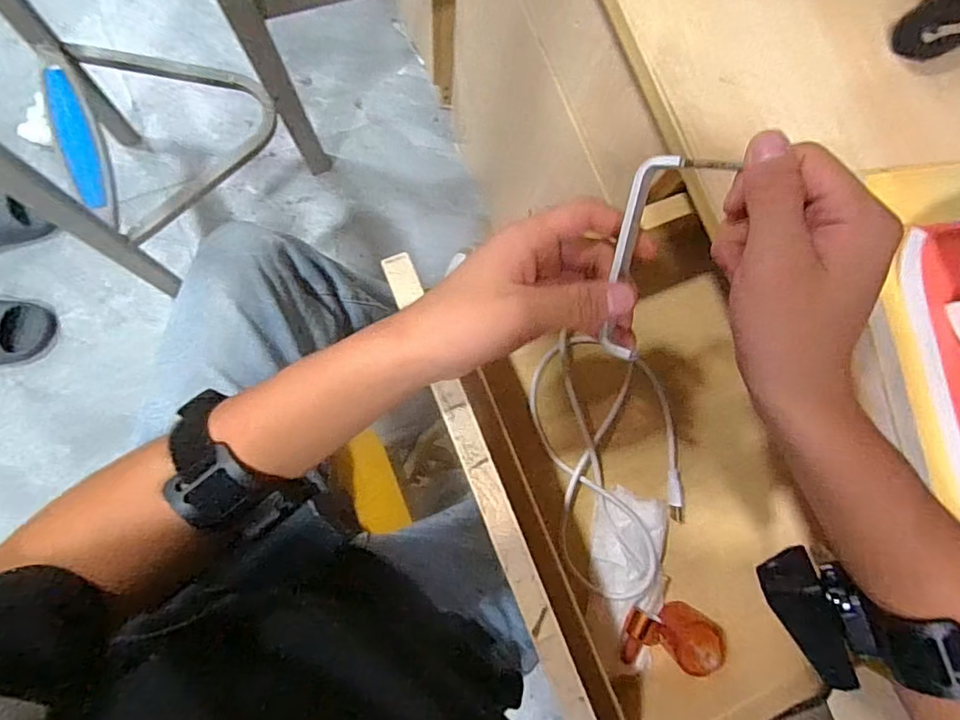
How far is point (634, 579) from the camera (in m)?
0.40
